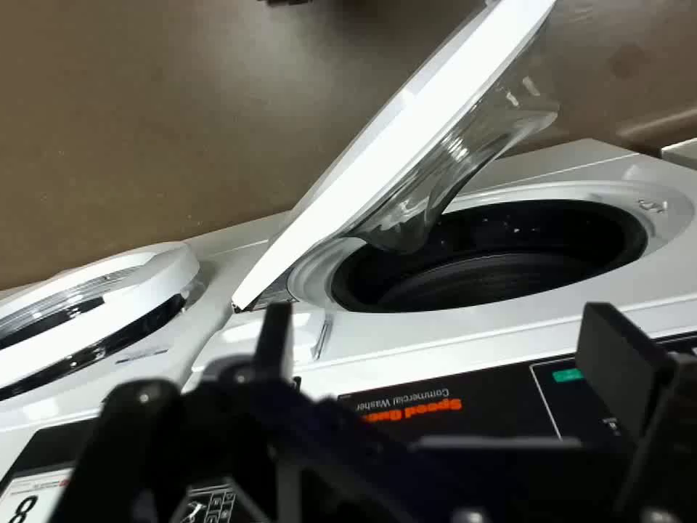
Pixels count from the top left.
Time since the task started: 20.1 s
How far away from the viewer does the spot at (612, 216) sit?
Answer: 79.7 centimeters.
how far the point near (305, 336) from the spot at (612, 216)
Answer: 51.9 centimeters.
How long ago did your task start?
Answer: 20.1 s
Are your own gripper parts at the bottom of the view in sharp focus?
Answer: No, the dark gripper parts at the bottom look blurry.
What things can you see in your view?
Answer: Two white washing machines, a brown wall, dark gripper parts
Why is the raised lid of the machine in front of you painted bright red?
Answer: The raised lid isn't red; it is white with a clear inner part.
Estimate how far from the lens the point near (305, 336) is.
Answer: 55.1 centimeters.
